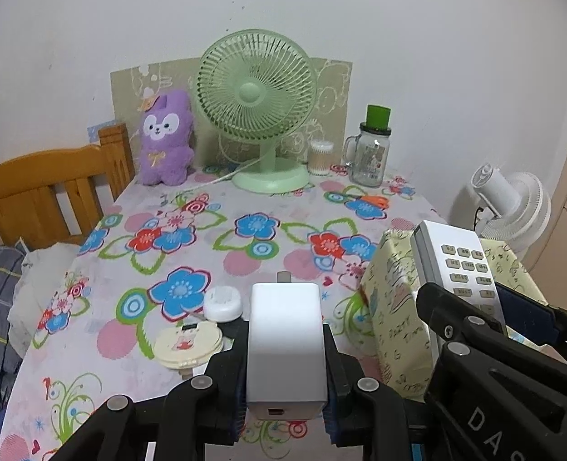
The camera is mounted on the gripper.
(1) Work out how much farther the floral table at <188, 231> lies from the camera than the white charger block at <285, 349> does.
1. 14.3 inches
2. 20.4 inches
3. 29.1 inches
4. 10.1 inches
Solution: 1. 14.3 inches
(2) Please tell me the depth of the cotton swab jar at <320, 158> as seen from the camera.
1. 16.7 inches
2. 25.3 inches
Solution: 2. 25.3 inches
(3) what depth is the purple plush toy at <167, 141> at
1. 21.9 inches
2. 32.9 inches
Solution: 1. 21.9 inches
